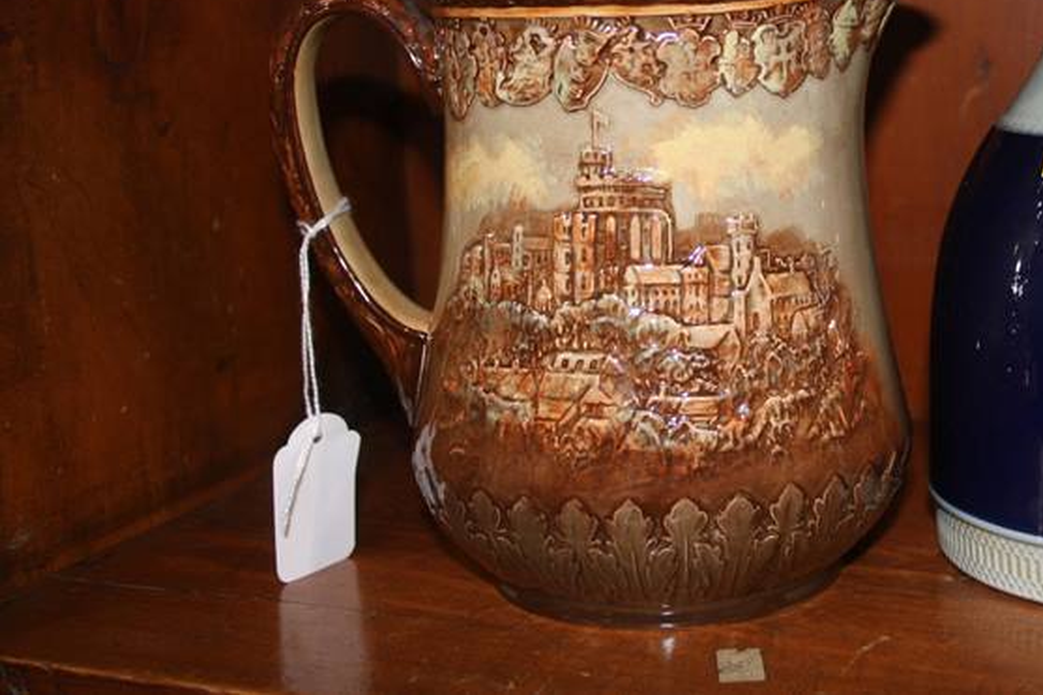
Operator: What gripper opening do I need for the white paper tag near column 315, row 497, in m? Format: JSON
Robot: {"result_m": 0.024}
Operator: how big is the white paper tag near column 315, row 497 lengthwise
(in m) Format: JSON
Robot: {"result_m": 0.049}
